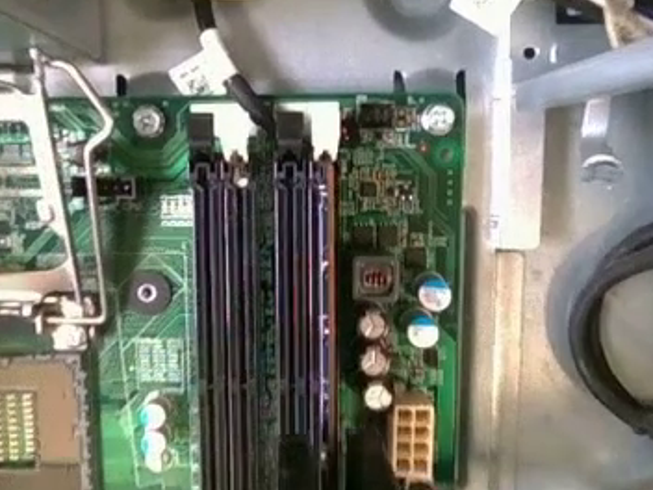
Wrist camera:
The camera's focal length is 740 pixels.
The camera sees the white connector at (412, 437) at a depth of 18 centimeters.
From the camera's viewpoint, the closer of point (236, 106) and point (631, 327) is point (236, 106).
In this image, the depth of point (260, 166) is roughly 18 centimeters.
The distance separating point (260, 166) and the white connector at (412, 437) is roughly 8 centimeters.
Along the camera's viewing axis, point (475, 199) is 20 centimeters out.
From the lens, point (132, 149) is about 18 centimeters away.
